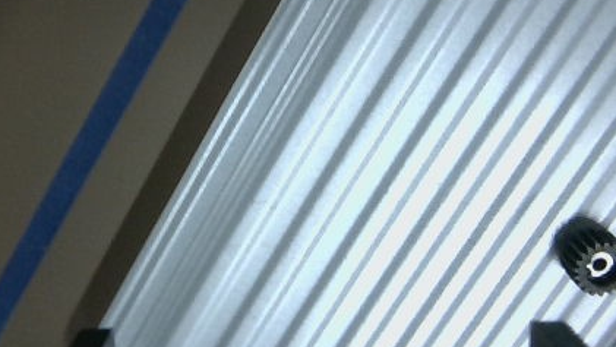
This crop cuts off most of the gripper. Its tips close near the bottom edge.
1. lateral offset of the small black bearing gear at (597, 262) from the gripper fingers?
10.3 cm to the right
